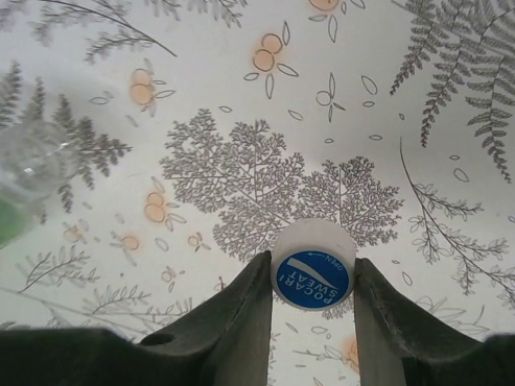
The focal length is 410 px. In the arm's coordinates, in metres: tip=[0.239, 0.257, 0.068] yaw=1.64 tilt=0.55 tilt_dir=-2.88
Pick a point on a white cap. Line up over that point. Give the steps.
White cap: at (313, 252)
Spot straight below the gripper: (314, 264)
Gap right in the image ≈ 0.002 m
Gap up in the image ≈ 0.012 m
Image right, in the arm's axes = (cos(yaw), sin(yaw)) = (cos(1.64), sin(1.64)) = (-0.069, 0.998)
Image up, in the arm's axes = (-sin(yaw), cos(yaw)) = (-0.998, -0.069)
Move = gap right × image right + gap up × image up = 0.002 × (-0.069, 0.998) + 0.012 × (-0.998, -0.069) = (-0.012, 0.001) m
New position = tip + move = (0.239, 0.257) + (-0.012, 0.001) = (0.227, 0.258) m
Distance to move = √((-0.012)² + 0.001²) = 0.012 m
Lined up already (within 0.02 m)? 0.012 < 0.02, so yes
